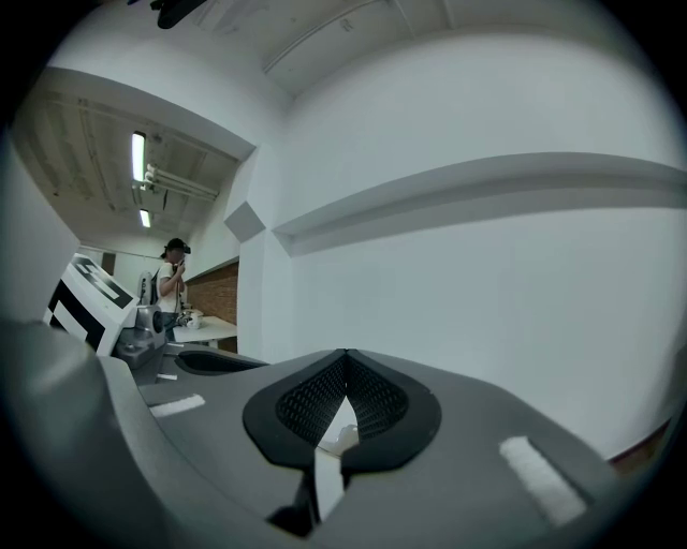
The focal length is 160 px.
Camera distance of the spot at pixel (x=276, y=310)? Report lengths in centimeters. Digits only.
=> 84.0
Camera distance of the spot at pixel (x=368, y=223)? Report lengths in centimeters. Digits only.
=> 67.6
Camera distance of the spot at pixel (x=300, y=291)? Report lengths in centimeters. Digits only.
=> 87.7
